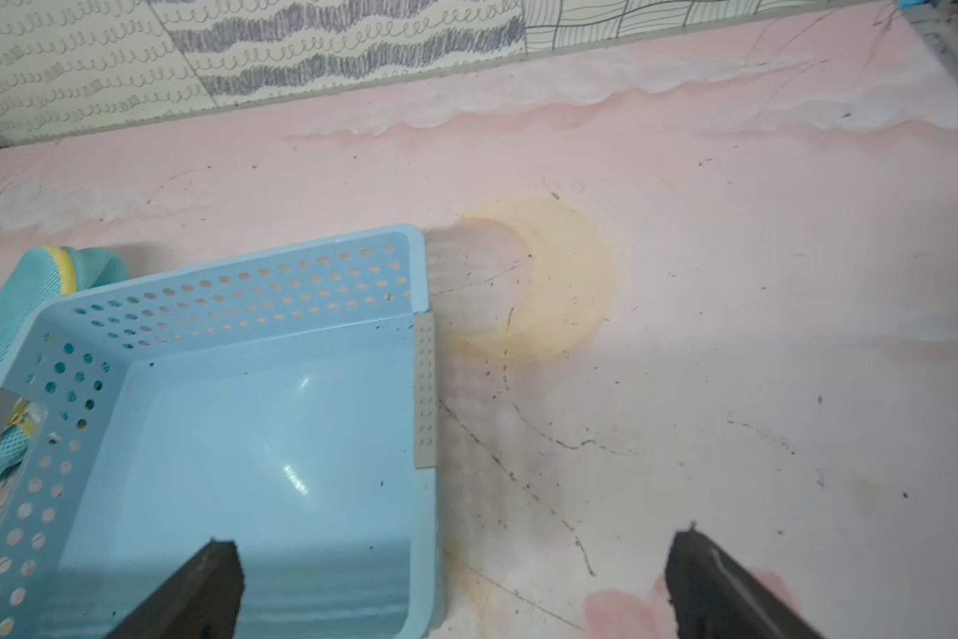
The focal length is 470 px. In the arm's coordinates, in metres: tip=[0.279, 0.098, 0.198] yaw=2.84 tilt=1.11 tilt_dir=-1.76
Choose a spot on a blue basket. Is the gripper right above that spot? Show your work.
Blue basket: at (222, 437)
Spot straight below the gripper: (525, 624)
Gap right in the image ≈ -0.211 m
Gap up in the image ≈ 0.107 m
Image right, in the arm's axes = (cos(yaw), sin(yaw)) = (cos(2.84), sin(2.84)) = (-0.955, 0.297)
Image up, in the arm's axes = (-sin(yaw), cos(yaw)) = (-0.297, -0.955)
Move = gap right * image right + gap up * image up = -0.211 * (-0.955, 0.297) + 0.107 * (-0.297, -0.955) = (0.170, -0.165) m
Goal = tip + move = (0.279, 0.098) + (0.170, -0.165) = (0.449, -0.067) m
Length of the move = sqrt(0.170^2 + (-0.165)^2) = 0.237 m
Lined up (within 0.02 m)? 0.237 >= 0.02, so no
